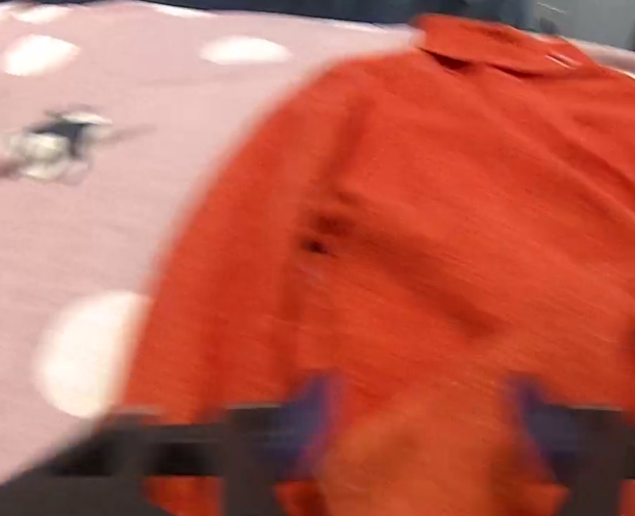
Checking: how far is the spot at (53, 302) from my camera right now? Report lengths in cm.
Approx. 26.5 cm
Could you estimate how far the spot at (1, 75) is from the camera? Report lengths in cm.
Approx. 41.9 cm
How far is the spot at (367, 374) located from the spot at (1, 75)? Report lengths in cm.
Approx. 44.1 cm
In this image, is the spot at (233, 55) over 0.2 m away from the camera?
Yep
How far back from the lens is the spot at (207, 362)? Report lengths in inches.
Approx. 7.6 in
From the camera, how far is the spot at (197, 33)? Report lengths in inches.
Approx. 19.4 in
